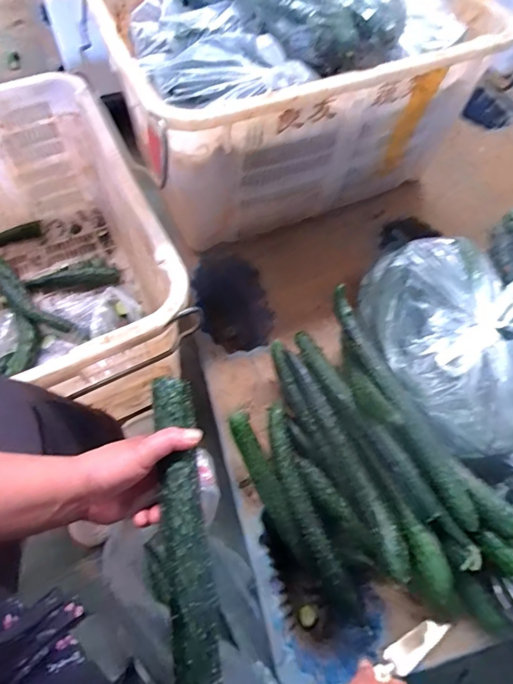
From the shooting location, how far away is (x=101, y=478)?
39.9 cm

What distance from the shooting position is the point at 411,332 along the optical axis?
2.274ft

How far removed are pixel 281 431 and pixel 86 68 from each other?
0.943 meters

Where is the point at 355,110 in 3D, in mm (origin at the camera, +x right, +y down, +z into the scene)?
(165, -390, 716)

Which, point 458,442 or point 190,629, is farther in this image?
point 458,442

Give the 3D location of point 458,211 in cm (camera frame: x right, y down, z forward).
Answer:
(46.8, -31.0, 104.1)

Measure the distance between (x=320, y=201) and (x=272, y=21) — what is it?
13.38 inches

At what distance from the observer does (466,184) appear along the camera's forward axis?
1.063 meters

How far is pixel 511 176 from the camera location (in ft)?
3.538

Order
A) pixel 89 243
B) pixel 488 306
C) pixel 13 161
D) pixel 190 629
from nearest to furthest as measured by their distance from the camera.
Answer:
pixel 190 629
pixel 488 306
pixel 13 161
pixel 89 243

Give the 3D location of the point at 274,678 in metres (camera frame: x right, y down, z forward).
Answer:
(0.018, 0.395, 0.594)

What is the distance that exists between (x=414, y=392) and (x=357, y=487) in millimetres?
156

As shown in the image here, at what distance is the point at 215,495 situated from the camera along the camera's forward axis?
469 mm

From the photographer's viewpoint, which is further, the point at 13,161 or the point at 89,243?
the point at 89,243

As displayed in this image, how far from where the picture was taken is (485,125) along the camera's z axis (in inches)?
47.70

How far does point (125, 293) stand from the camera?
0.968 metres

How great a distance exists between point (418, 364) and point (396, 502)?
0.192 metres

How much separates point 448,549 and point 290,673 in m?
0.249

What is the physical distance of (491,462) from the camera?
679mm

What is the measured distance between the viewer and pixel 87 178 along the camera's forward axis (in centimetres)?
104.6

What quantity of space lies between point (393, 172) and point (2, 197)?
0.905m

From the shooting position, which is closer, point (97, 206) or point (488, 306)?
point (488, 306)

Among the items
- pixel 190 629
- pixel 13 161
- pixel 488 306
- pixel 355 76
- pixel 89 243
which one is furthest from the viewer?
pixel 89 243
